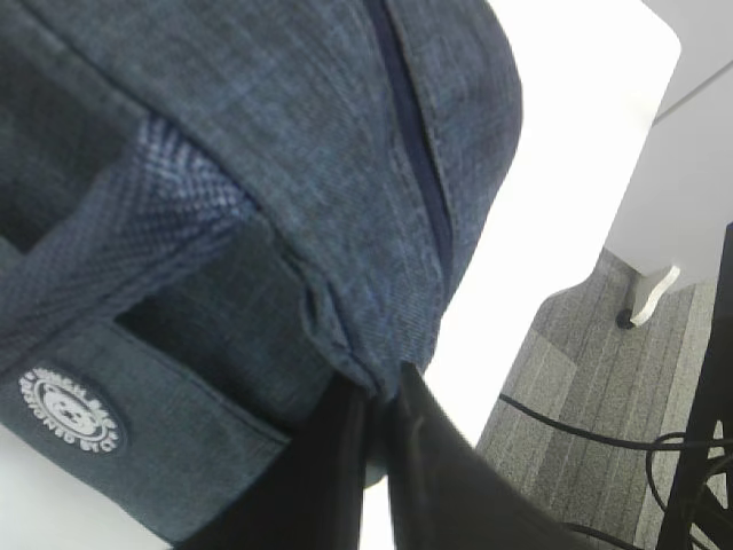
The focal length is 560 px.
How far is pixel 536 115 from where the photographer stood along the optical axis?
444 millimetres

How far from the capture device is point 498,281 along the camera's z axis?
35.4cm

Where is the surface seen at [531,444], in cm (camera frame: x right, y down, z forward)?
(31.9, 36.3, 109.5)

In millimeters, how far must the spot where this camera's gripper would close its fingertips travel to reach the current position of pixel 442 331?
205

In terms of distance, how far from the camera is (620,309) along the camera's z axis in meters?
1.392

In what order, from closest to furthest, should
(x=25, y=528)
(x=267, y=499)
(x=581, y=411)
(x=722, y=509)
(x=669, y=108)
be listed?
(x=267, y=499)
(x=25, y=528)
(x=722, y=509)
(x=669, y=108)
(x=581, y=411)

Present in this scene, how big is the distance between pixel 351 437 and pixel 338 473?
0.010 metres

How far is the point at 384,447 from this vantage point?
0.103 metres

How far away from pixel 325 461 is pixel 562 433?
3.873 feet

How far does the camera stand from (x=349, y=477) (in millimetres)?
79

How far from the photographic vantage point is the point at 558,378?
122.7cm

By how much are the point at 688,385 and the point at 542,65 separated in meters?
1.180

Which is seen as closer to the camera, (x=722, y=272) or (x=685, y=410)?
(x=722, y=272)

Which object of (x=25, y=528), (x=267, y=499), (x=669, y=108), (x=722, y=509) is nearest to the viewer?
(x=267, y=499)

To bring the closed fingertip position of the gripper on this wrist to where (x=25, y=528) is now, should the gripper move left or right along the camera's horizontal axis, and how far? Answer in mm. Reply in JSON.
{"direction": "left", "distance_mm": 128}

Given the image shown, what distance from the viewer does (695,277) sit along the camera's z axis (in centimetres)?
132.8

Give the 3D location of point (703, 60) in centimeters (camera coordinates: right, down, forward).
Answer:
(53.5, -31.1, 90.1)

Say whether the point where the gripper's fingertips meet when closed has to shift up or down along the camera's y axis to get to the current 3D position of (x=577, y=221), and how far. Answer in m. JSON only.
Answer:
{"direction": "up", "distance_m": 0.060}

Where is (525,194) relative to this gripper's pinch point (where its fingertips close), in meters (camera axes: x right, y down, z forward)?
(0.109, -0.079, 0.279)

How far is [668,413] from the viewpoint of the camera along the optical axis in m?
1.301

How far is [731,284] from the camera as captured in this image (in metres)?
0.426

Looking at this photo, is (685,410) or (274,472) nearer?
(274,472)

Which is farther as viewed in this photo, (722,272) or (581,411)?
(581,411)

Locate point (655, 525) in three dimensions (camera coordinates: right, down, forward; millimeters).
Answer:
(586, 545, 1151)

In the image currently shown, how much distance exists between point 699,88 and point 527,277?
0.793 meters

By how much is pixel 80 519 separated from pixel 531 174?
340 millimetres

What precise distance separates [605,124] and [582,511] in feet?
2.901
